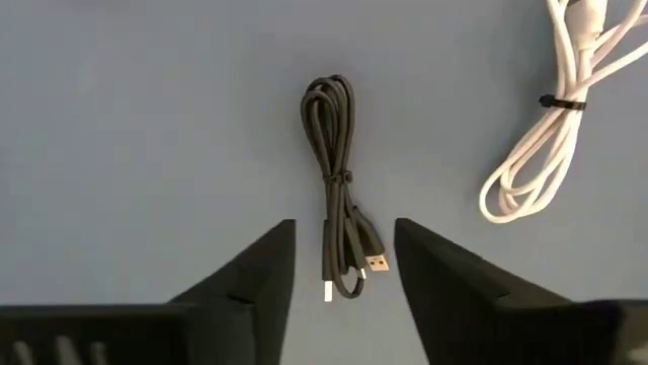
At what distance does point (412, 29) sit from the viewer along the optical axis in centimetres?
15.6

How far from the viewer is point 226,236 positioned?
0.204 meters

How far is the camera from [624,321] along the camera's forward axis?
0.036 meters

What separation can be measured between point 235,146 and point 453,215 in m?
0.127

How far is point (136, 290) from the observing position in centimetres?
22.8

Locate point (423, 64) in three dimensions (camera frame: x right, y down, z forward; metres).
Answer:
(0.050, -0.056, 0.159)

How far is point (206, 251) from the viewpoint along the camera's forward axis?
21.0cm

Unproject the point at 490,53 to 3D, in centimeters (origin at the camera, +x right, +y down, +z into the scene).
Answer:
(8.0, -5.9, 15.3)

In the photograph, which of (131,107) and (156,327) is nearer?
(156,327)

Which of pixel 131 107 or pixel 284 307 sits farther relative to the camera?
pixel 131 107

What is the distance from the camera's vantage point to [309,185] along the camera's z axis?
18.7cm

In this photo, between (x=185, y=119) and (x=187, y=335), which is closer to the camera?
(x=187, y=335)

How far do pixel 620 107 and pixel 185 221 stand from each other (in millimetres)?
238

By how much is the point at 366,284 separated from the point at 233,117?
0.126 metres

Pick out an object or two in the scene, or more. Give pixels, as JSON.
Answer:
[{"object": "white cable", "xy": [552, 126]}]

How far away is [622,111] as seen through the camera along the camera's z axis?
15.2cm

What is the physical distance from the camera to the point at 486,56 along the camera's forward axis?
154mm

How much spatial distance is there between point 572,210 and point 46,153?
0.307 metres
